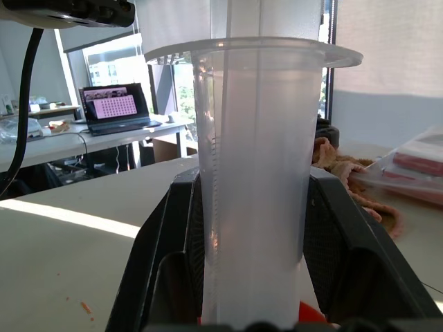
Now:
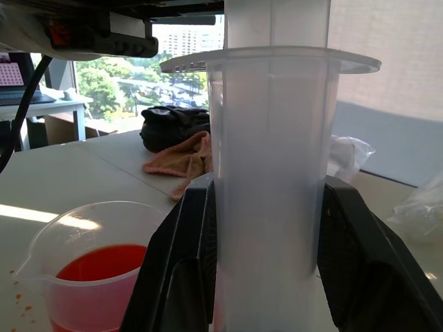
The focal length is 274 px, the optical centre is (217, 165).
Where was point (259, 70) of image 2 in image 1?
moved
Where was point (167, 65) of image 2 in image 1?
on the gripper
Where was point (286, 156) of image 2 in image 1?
moved
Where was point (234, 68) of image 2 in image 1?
moved
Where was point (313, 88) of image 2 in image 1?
moved
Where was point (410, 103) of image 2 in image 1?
out of view
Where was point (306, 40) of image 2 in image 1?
moved
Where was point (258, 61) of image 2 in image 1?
moved
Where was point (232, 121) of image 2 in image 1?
moved
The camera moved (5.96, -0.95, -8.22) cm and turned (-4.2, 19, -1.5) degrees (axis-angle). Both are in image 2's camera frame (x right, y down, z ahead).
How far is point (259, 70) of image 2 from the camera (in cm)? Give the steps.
In image 1: it moved, so can't triangulate
Estimated depth ≈ 6.9 cm
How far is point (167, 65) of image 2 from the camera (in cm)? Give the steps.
In image 1: it moves with the camera, so can't triangulate
Estimated depth ≈ 8.2 cm
